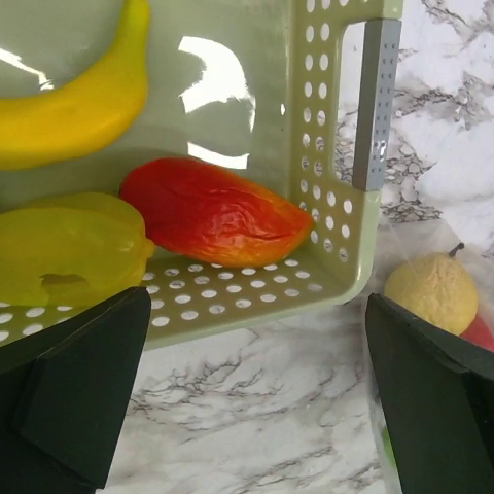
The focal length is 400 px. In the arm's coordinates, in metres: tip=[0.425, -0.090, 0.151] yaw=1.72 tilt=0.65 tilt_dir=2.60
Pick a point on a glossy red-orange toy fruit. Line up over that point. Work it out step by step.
Glossy red-orange toy fruit: at (208, 215)
Spot straight below the gripper: (196, 238)
Error right in the picture ≈ 0.008 m
Error up in the picture ≈ 0.012 m
Picture right, in the arm's axes = (cos(yaw), sin(yaw)) = (cos(1.72), sin(1.72)) = (-0.149, 0.989)
Picture up, in the arm's axes = (-sin(yaw), cos(yaw)) = (-0.989, -0.149)
Move = error right · picture right + error up · picture up = 0.008 · (-0.149, 0.989) + 0.012 · (-0.989, -0.149) = (-0.013, 0.006) m
Target = tip + move = (0.425, -0.090) + (-0.013, 0.006) = (0.412, -0.084) m
Length of the move = √((-0.013)² + 0.006²) = 0.014 m
Lined up already (within 0.02 m)? 0.014 < 0.02, so yes
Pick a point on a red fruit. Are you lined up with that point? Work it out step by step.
Red fruit: at (478, 333)
Spot straight below the gripper: (196, 238)
Error right in the picture ≈ 0.213 m
Error up in the picture ≈ -0.108 m
Picture right, in the arm's axes = (cos(yaw), sin(yaw)) = (cos(1.72), sin(1.72)) = (-0.149, 0.989)
Picture up, in the arm's axes = (-sin(yaw), cos(yaw)) = (-0.989, -0.149)
Move = error right · picture right + error up · picture up = 0.213 · (-0.149, 0.989) + (-0.108) · (-0.989, -0.149) = (0.075, 0.227) m
Target = tip + move = (0.425, -0.090) + (0.075, 0.227) = (0.500, 0.137) m
Length of the move = √(0.075² + 0.227²) = 0.239 m
Lined up (within 0.02 m)? 0.239 ≥ 0.02, so no
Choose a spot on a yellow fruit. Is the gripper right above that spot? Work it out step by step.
Yellow fruit: at (68, 122)
Spot straight below the gripper: (196, 238)
Error right in the picture ≈ -0.052 m
Error up in the picture ≈ 0.060 m
Picture right, in the arm's axes = (cos(yaw), sin(yaw)) = (cos(1.72), sin(1.72)) = (-0.149, 0.989)
Picture up, in the arm's axes = (-sin(yaw), cos(yaw)) = (-0.989, -0.149)
Move = error right · picture right + error up · picture up = -0.052 · (-0.149, 0.989) + 0.060 · (-0.989, -0.149) = (-0.052, -0.060) m
Target = tip + move = (0.425, -0.090) + (-0.052, -0.060) = (0.373, -0.150) m
Length of the move = √((-0.052)² + (-0.060)²) = 0.079 m
Lined up (within 0.02 m)? 0.079 ≥ 0.02, so no
